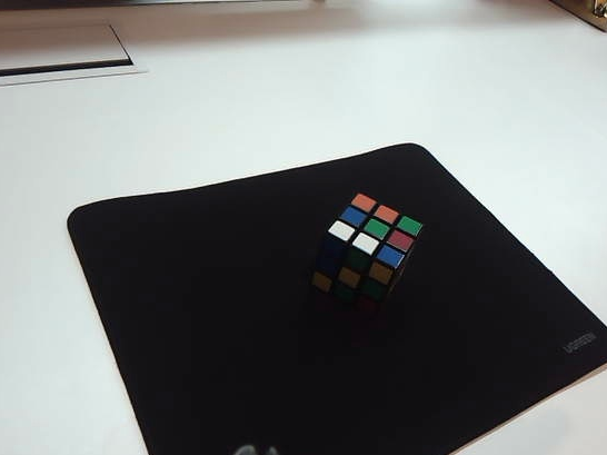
Input: How much jaw opening does the cube require (cm)?
Output: 5.8cm.
